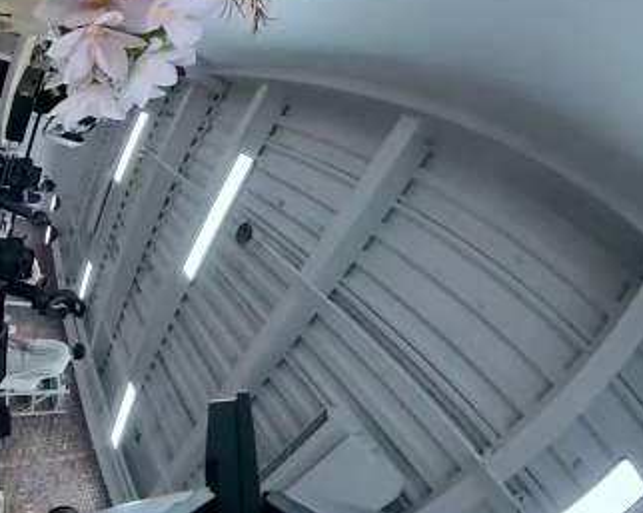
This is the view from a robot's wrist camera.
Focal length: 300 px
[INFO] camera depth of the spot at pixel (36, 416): 102.7 inches.
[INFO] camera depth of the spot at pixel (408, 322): 81.8 inches.
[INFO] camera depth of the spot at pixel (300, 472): 69.9 inches.
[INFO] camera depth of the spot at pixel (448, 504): 51.6 inches.
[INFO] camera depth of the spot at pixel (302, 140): 120.1 inches.
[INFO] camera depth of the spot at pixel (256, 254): 116.8 inches.
